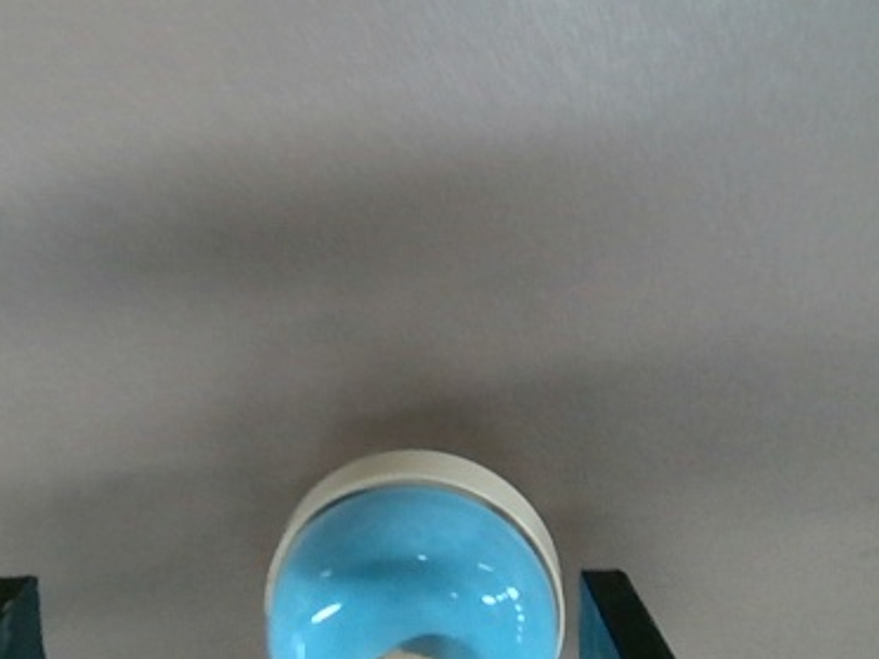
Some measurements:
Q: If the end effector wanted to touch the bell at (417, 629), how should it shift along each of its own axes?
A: The fingertips need to go 2.0 centimetres right, 0.9 centimetres down and 0.2 centimetres forward.
